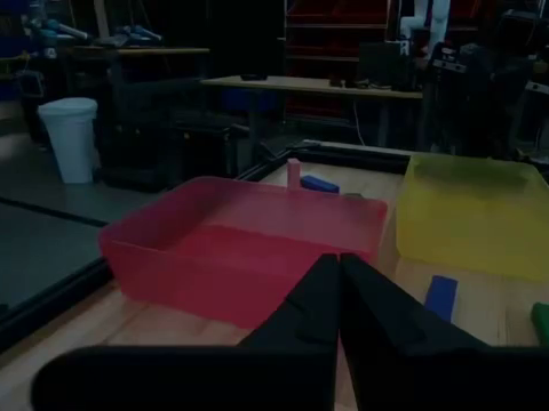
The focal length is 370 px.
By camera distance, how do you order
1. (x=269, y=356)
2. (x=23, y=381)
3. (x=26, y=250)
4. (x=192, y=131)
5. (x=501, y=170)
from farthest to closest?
(x=192, y=131) > (x=26, y=250) > (x=501, y=170) > (x=23, y=381) > (x=269, y=356)

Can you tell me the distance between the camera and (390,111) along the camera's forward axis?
2.776 meters

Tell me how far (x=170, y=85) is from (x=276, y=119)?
1.123 metres

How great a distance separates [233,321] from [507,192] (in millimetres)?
480

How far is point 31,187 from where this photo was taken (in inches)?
120.83

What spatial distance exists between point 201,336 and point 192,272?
0.056m

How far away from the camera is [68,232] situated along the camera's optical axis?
2.383 meters

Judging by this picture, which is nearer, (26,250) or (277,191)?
(277,191)

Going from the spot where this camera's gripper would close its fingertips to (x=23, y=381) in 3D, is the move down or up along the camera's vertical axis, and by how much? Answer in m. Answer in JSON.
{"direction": "down", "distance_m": 0.109}

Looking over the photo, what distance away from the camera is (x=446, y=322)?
64 millimetres

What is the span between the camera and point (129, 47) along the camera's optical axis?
347.7 centimetres

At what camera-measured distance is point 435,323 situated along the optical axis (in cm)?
6.3

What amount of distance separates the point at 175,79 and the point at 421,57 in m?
2.312

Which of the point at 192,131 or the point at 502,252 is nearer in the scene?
the point at 502,252

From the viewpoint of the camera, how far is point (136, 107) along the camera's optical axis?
3485 mm

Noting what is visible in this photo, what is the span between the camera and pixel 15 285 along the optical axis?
189.2cm

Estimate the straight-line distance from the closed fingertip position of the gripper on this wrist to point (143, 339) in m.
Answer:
0.265

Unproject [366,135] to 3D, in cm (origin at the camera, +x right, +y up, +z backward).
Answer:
(80.0, 61.0, -315.8)

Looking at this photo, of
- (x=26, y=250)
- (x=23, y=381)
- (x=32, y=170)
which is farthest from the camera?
(x=32, y=170)

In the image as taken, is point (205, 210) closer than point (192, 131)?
Yes

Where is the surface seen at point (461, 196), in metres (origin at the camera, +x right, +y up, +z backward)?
(0.309, 0.014, -0.586)

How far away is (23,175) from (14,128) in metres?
1.265

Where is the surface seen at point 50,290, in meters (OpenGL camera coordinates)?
(-0.203, -0.078, -0.354)

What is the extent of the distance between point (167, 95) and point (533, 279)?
3.778 meters

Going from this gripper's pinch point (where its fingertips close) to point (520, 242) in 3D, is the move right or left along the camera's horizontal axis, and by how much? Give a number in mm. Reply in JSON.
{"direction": "right", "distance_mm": 240}

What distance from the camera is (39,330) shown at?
1.092 feet

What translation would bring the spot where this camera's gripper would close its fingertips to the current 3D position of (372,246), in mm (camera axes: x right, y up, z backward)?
(80, -21, -260)
